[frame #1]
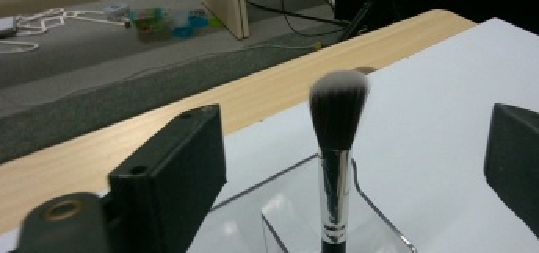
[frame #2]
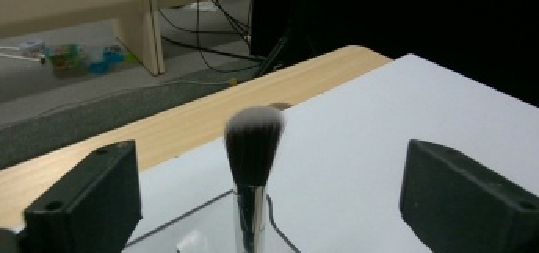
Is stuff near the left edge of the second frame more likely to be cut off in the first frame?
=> no
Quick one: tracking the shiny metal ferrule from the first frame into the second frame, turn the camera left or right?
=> left
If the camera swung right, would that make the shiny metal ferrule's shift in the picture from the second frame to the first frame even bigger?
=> no
